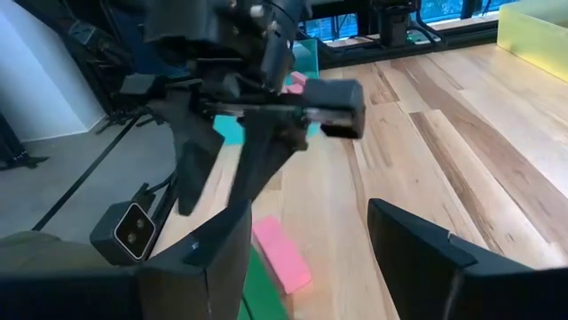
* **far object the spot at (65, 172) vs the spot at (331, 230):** spot at (65, 172)
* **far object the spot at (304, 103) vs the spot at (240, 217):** spot at (304, 103)
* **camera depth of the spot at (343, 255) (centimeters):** 25.5
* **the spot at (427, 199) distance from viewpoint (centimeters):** 28.8
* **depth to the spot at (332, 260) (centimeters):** 25.3
